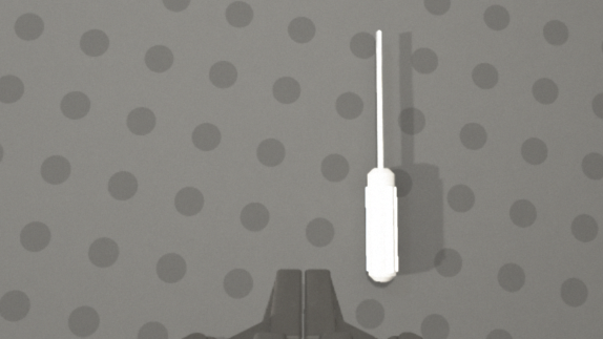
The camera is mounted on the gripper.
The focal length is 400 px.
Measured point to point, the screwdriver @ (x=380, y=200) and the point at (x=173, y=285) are 4.6 inches apart.
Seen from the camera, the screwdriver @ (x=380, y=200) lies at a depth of 8.1 inches.
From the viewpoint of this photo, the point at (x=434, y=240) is 8.6 inches away.
